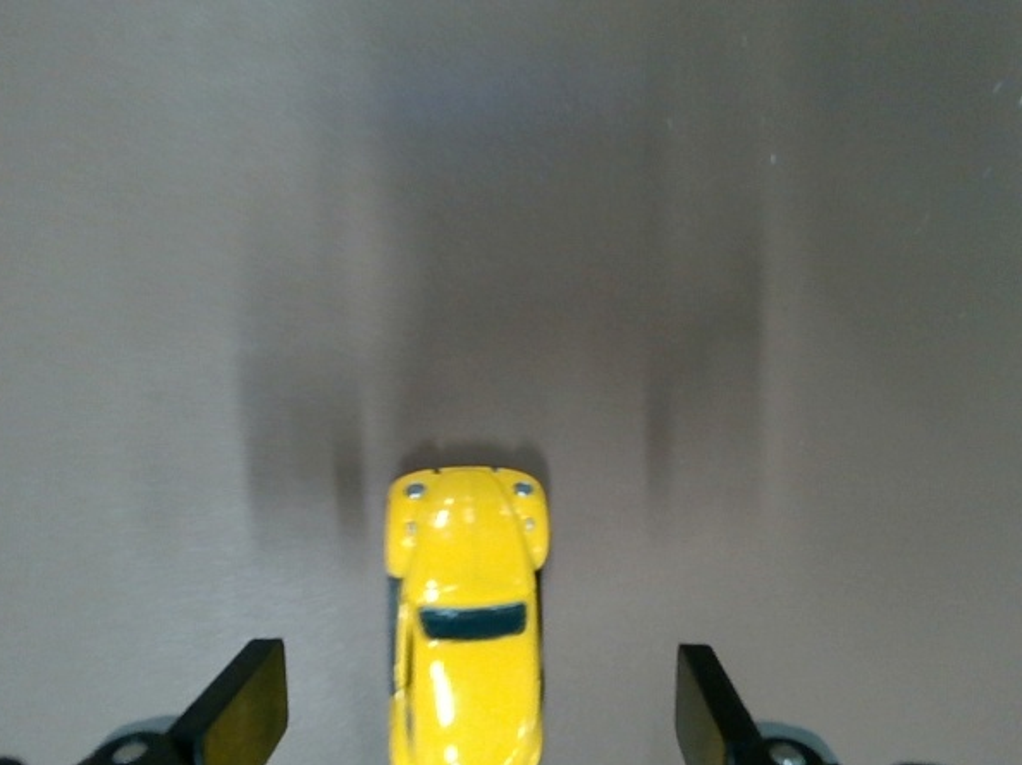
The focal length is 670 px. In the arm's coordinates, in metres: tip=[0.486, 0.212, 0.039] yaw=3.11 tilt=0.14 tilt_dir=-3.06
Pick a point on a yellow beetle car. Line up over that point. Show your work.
Yellow beetle car: pixel (467, 528)
Spot straight below the gripper: (482, 634)
Gap right in the image: about -0.003 m
Gap up in the image: about 0.027 m
Image right, in the arm's axes = (cos(yaw), sin(yaw)) = (cos(3.11), sin(3.11)) = (-1.000, 0.032)
Image up, in the arm's axes = (-sin(yaw), cos(yaw)) = (-0.032, -1.000)
Move = gap right * image right + gap up * image up = -0.003 * (-1.000, 0.032) + 0.027 * (-0.032, -1.000) = (0.002, -0.027) m
Target = tip + move = (0.486, 0.212) + (0.002, -0.027) = (0.488, 0.185) m
Distance to move = sqrt(0.002^2 + (-0.027)^2) = 0.027 m
Lined up to begin with (within 0.02 m)? 0.027 >= 0.02, so no
